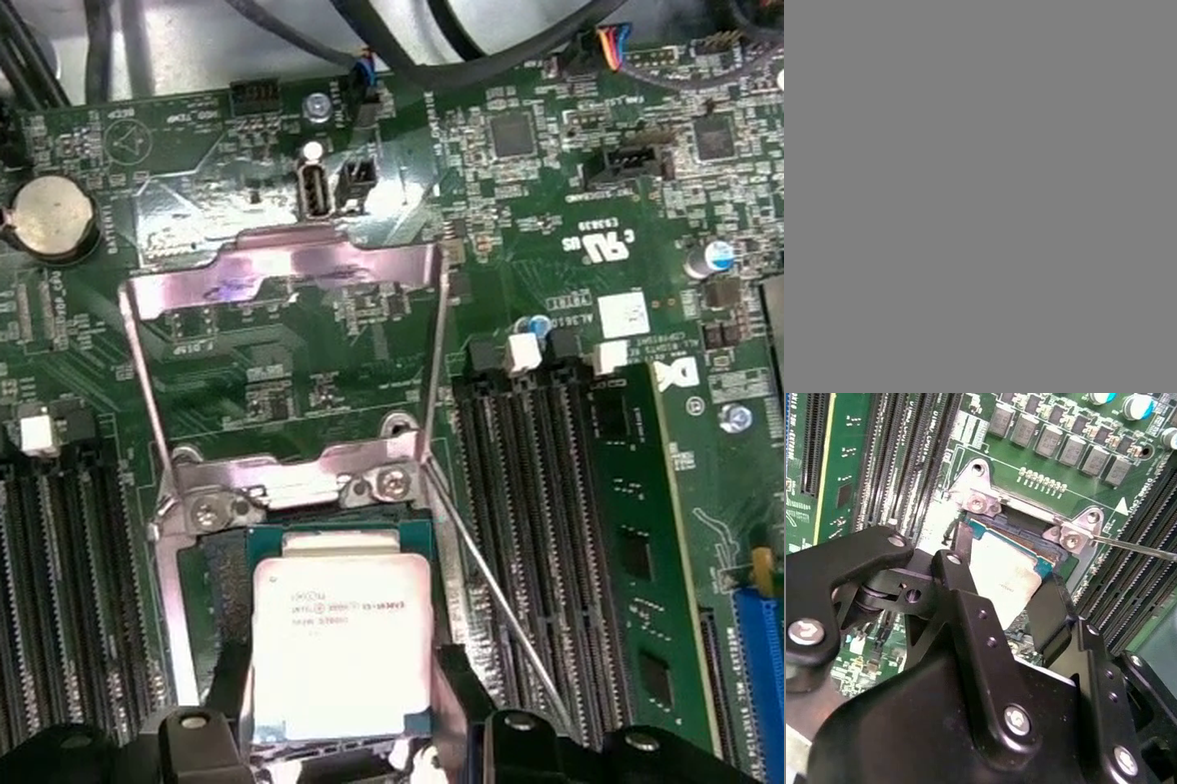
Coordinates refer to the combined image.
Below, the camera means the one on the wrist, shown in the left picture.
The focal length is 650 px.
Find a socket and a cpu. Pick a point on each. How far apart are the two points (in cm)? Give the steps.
Socket: at (314, 192), depth: about 15.9 cm
Cpu: at (342, 646), depth: about 15.3 cm
Offset in the image plane: about 11.0 cm
Depth offset = 15.9 - 15.3 = 0.6 cm
Straight-line distance = sqrt(offset in the image plane^2 + depth offset^2) = sqrt(11.0^2 + 0.6^2) = 11.0 cm
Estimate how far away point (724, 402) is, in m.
0.177
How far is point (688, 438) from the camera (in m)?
0.176
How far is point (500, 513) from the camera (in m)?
0.167
